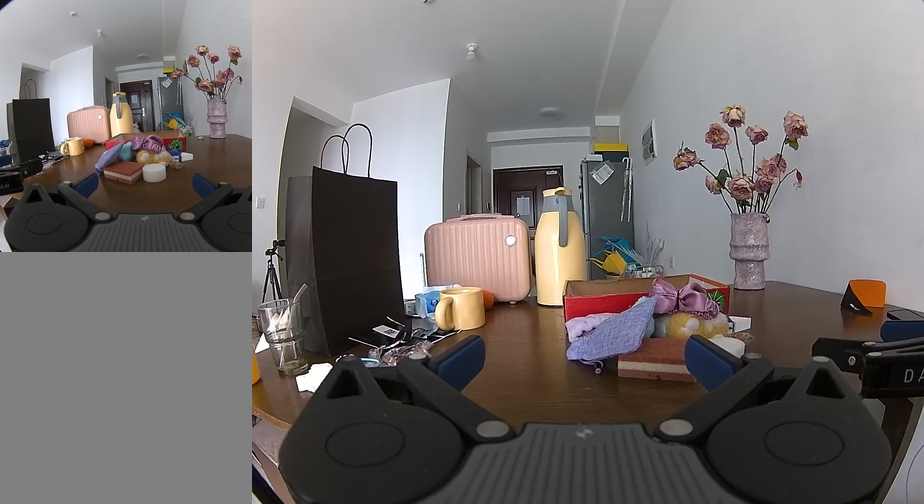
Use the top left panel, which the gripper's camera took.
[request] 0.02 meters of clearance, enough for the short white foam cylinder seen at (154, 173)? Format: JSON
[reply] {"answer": false}
